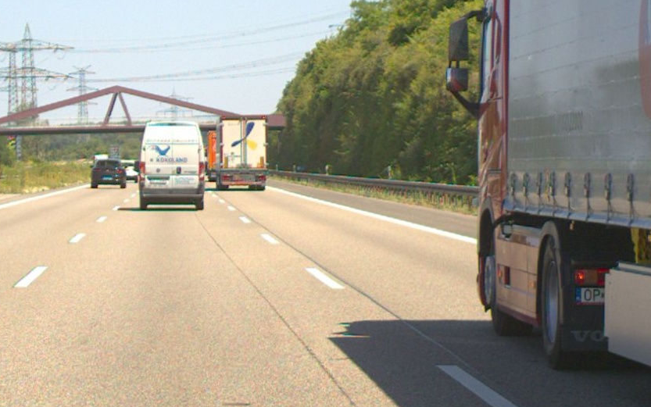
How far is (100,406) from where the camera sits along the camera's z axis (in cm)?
1660

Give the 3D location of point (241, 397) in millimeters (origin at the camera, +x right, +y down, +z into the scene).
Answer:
(-548, 1251, 17366)

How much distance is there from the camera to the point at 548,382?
1869 centimetres

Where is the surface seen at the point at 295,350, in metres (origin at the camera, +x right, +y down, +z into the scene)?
(-0.24, 1.16, 21.31)

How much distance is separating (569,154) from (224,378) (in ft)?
9.87

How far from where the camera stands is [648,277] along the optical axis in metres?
17.7

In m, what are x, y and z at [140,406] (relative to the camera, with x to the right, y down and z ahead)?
(-1.16, 1.27, 16.78)

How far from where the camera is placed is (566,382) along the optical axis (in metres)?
18.8

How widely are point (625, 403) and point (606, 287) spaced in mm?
1352

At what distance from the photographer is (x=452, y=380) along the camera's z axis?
18826mm

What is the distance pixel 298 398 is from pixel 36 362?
10.7 feet

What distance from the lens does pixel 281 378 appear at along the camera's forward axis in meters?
18.9

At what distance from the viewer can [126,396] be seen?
684 inches

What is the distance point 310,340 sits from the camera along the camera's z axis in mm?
22974

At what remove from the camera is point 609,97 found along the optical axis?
59.4 feet
